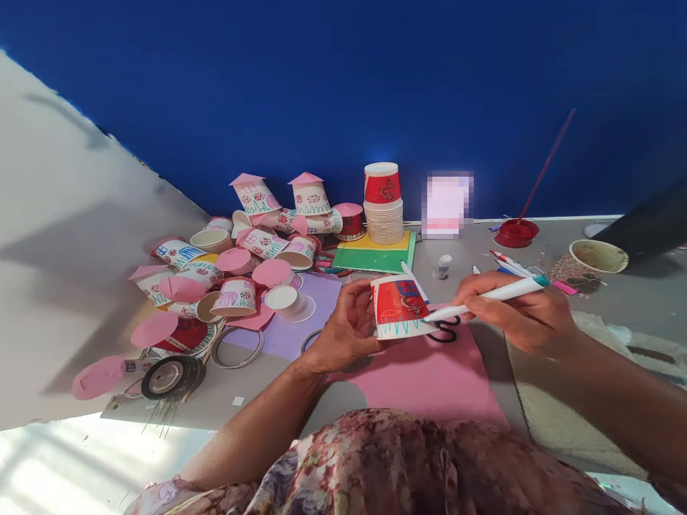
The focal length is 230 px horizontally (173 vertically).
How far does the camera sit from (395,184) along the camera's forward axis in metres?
0.367

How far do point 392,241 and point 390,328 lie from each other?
0.273 m

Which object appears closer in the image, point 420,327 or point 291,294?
point 420,327

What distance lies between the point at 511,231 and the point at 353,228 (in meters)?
0.308

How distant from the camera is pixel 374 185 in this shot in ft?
1.203

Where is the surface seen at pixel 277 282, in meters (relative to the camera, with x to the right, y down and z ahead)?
(-0.112, 0.057, 0.400)

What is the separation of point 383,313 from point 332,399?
0.199 meters

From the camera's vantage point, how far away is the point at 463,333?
332 mm

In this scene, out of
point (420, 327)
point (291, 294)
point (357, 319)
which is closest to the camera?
point (420, 327)

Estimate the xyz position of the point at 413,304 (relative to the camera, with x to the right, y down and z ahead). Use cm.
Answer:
(7.6, 6.7, 24.0)

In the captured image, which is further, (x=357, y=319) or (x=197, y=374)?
(x=197, y=374)

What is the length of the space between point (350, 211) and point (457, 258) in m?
0.243

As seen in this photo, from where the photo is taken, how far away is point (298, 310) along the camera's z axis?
37.6cm

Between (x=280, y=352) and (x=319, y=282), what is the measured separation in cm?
17.3

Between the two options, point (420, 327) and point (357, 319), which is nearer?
point (420, 327)

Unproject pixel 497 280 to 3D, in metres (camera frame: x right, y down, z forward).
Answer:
(0.125, 0.025, 0.177)

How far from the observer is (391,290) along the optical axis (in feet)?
0.820

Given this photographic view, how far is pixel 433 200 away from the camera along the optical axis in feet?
1.353

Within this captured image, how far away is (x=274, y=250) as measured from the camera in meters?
0.425

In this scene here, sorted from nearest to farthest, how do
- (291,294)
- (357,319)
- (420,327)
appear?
1. (420,327)
2. (357,319)
3. (291,294)

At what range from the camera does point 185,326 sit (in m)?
0.372

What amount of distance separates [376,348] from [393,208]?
0.309 meters

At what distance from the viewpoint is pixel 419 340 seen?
34.3 centimetres
